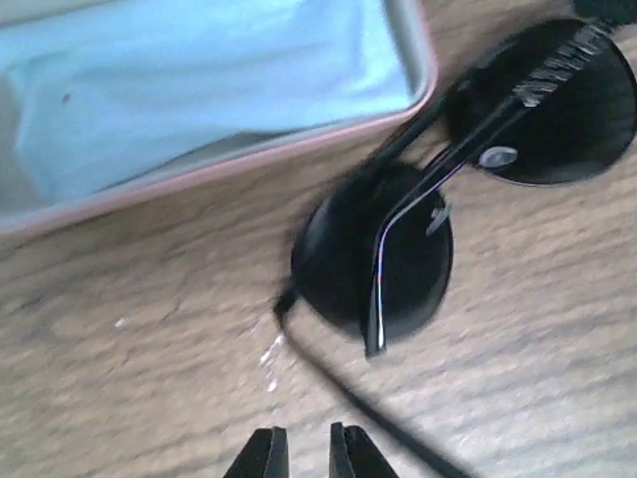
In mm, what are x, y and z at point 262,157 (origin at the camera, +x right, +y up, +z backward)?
(-20, 28, -181)

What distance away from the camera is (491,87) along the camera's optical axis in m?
0.18

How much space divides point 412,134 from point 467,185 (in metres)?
0.03

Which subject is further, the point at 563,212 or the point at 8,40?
the point at 563,212

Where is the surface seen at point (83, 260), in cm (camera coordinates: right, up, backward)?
(-8.5, -0.8, -18.4)

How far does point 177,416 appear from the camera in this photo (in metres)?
0.18

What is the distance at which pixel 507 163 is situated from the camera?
0.18m

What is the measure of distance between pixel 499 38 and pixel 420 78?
4.0 cm

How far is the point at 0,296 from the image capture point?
0.602 ft

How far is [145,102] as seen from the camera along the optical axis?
6.83 inches

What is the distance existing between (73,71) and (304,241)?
9.9 cm

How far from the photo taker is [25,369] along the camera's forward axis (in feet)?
0.60

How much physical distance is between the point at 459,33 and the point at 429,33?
0.01 metres

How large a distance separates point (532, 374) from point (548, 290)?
0.102 feet

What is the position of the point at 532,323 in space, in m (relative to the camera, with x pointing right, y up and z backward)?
(0.077, -0.030, -0.185)

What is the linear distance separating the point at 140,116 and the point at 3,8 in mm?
54

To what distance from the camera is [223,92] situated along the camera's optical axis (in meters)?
0.17

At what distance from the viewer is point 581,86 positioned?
177 millimetres

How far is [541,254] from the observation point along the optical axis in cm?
18.6
